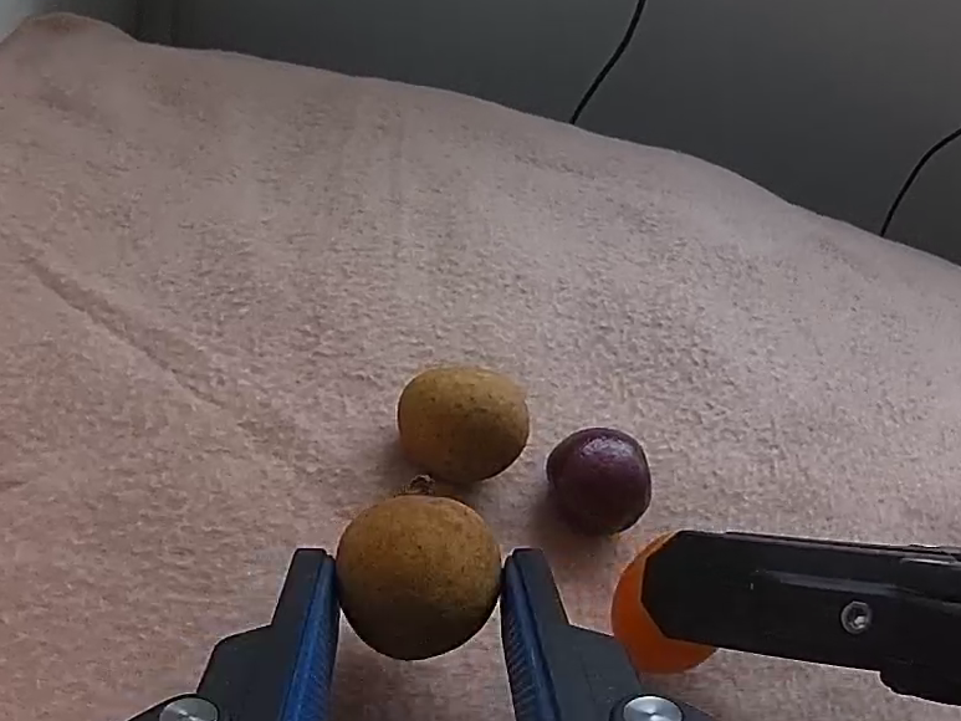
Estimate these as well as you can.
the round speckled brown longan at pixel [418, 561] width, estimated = 0.024 meters
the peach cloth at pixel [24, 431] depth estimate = 0.145 meters
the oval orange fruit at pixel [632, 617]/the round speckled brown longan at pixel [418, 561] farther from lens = the oval orange fruit
